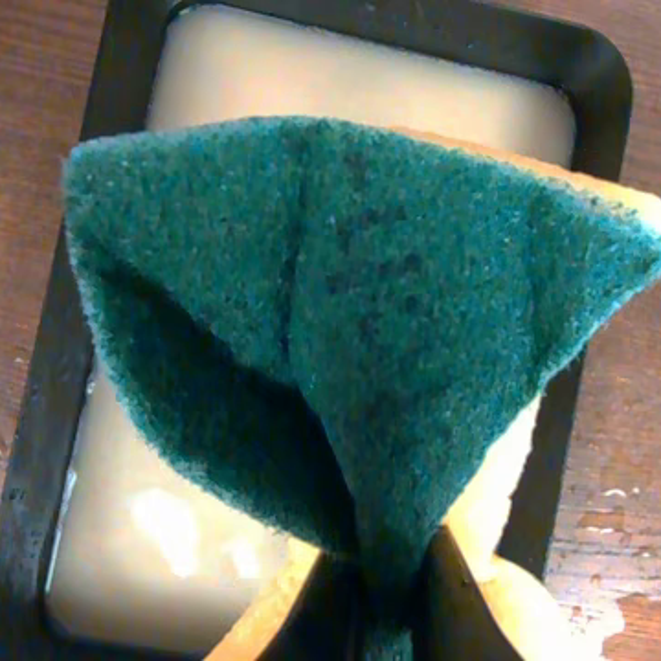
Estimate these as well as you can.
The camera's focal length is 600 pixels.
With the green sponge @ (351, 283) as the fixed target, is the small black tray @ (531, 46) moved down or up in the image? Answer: down
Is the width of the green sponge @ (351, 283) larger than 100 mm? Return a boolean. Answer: False
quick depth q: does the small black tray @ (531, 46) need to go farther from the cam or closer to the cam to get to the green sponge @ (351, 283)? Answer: closer
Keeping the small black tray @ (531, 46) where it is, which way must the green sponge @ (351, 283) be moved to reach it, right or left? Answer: right
